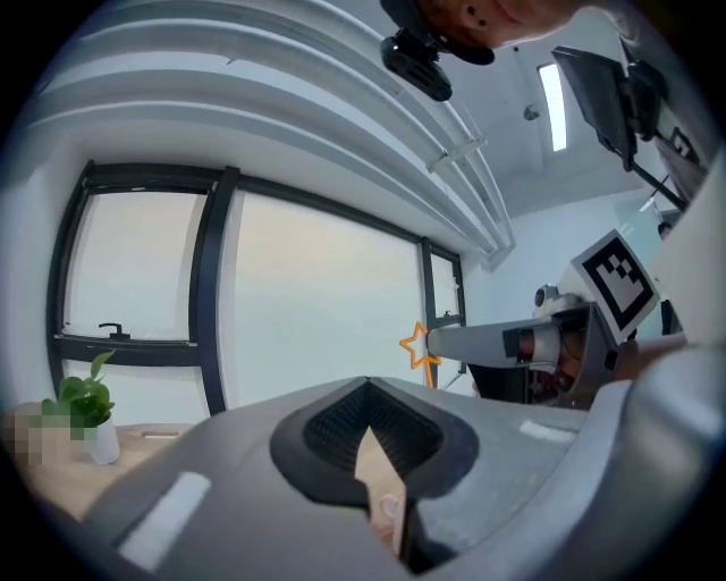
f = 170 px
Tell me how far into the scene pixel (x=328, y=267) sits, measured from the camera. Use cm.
100 cm
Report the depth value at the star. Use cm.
144 cm
